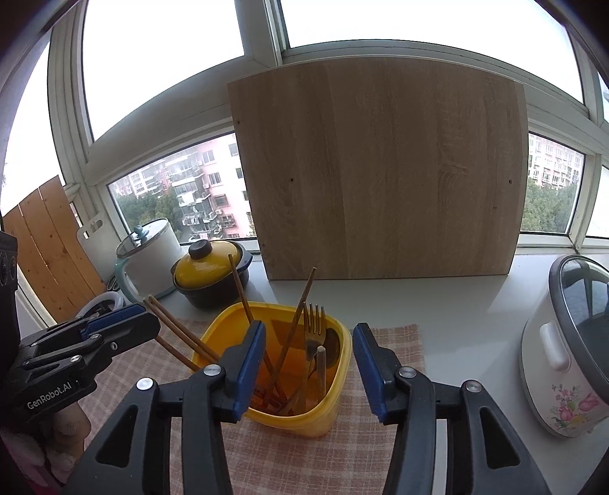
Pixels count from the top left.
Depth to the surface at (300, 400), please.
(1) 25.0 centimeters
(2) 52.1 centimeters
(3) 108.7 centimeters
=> (1) 25.0 centimeters
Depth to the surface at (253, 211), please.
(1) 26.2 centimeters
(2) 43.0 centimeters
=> (2) 43.0 centimeters
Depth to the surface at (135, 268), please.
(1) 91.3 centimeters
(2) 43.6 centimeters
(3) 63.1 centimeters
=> (2) 43.6 centimeters
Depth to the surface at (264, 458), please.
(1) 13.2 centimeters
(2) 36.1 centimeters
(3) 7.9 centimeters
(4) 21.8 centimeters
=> (4) 21.8 centimeters
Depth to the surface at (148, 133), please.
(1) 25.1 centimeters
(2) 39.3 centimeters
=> (2) 39.3 centimeters
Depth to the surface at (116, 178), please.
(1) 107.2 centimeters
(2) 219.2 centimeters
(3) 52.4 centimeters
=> (3) 52.4 centimeters
